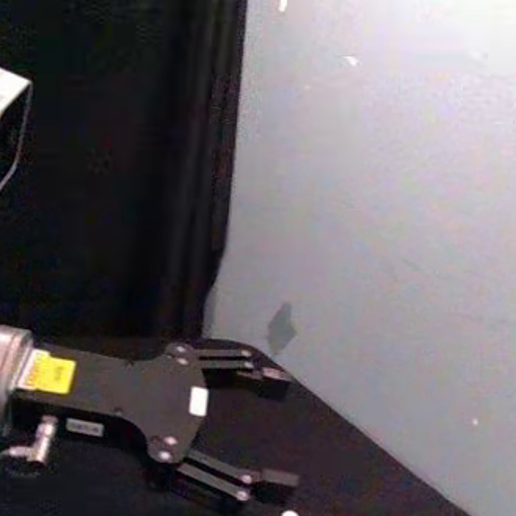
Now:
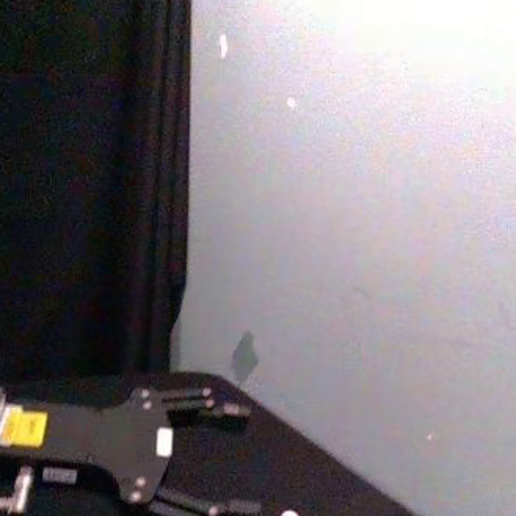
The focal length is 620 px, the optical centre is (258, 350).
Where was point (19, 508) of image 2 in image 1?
[39, 459]
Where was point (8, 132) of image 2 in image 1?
[54, 76]
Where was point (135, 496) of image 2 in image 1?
[164, 455]
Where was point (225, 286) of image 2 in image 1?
[266, 251]
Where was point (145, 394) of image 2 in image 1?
[180, 349]
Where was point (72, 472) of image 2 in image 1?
[99, 425]
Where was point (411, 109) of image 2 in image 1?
[487, 66]
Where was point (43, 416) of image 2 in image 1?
[71, 363]
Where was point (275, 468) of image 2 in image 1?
[307, 442]
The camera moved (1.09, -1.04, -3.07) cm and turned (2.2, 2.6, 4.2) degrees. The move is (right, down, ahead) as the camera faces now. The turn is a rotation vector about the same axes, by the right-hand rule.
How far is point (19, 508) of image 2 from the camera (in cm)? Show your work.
Same point in image 1: (39, 459)
Lens distortion: small
With the camera's turn undone = (39, 459) rotated by (-2.2, -2.6, -4.2) degrees = (15, 503)
Disparity in y = 503 − 508 = -5 px, too small to triangulate
Depth ≈ 31.1 cm
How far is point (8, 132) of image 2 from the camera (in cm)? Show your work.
Same point in image 1: (54, 76)
Lens distortion: small
With the camera's turn undone = (54, 76) rotated by (-2.2, -2.6, -4.2) degrees = (7, 116)
Disparity in y = 116 − 132 = -16 px
Pixels from centre = 116 − 350 = -234 px
Depth = (focal length × move down − pixels from centre × move ahead) ÷ disparity = (620 × (-1.04) − (-234) × (-3.07)) ÷ (-16) = (-644.8 − 718.38) ÷ (-16) = -1363.18 ÷ (-16) = 85.2 cm
